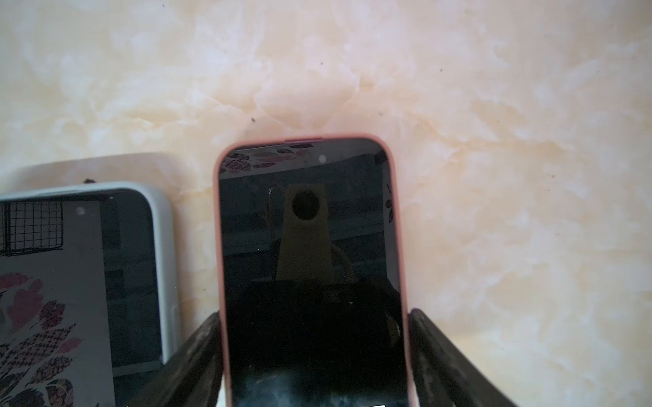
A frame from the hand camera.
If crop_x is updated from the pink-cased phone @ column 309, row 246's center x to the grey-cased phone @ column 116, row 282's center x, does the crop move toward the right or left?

Left

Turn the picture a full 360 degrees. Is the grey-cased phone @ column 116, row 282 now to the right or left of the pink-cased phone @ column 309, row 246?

Left

